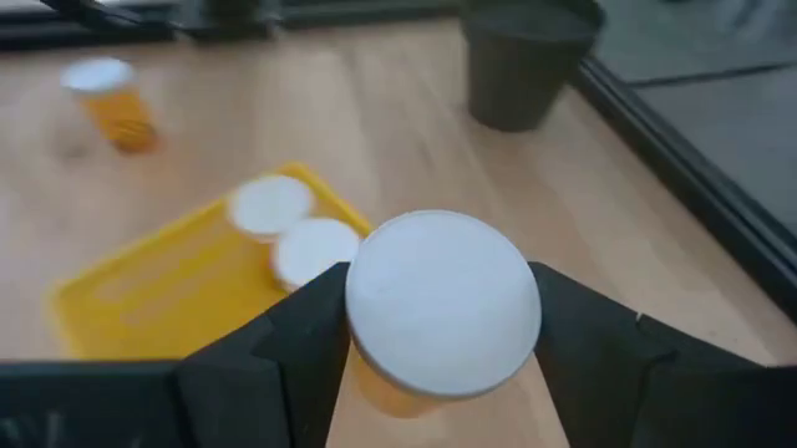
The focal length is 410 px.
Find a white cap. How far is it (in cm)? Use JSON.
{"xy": [441, 284], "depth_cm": 9.8}
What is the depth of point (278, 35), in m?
0.505
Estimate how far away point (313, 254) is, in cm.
21.1
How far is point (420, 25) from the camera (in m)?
0.535
